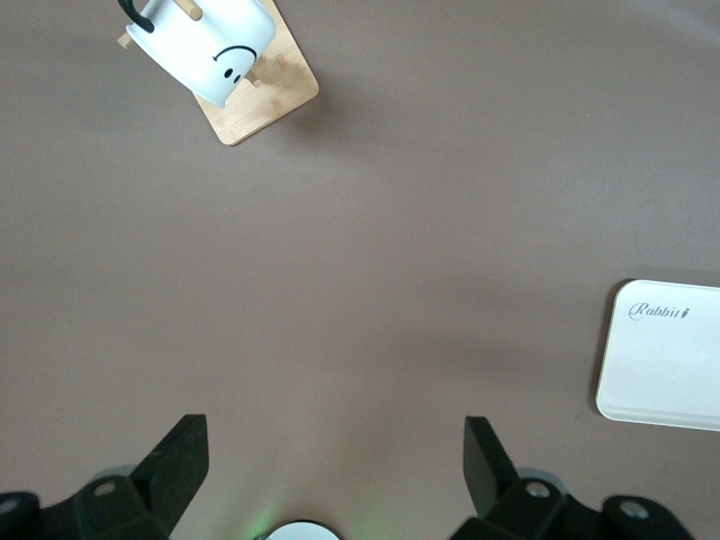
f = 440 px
How far to the left or right of where the gripper is pointing is the black handle at column 143, row 23? Answer in inches.
Estimate: 6.2 inches to the left.
Determine whether the white cup at column 208, row 53 is positioned to the right of the gripper in the frame. Yes or no?
No
Would moving the gripper 10 inches in its pointing direction leave it still before the black handle at column 143, row 23? Yes or no?
No
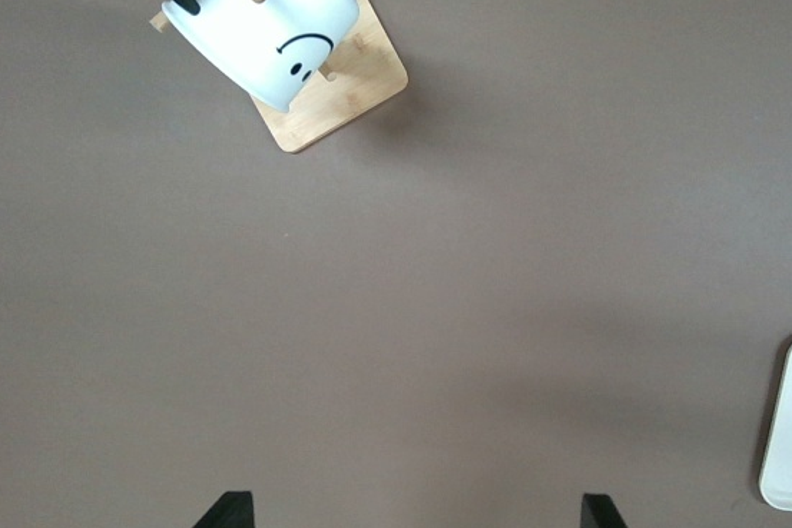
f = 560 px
How far to the left or right of where the gripper is pointing is the white cup at column 271, row 43? Answer in inches.
Estimate: 3.9 inches to the left.
Would moving the gripper 3.6 inches in its pointing direction leave it still before the white cup at column 271, row 43? Yes or no?
Yes
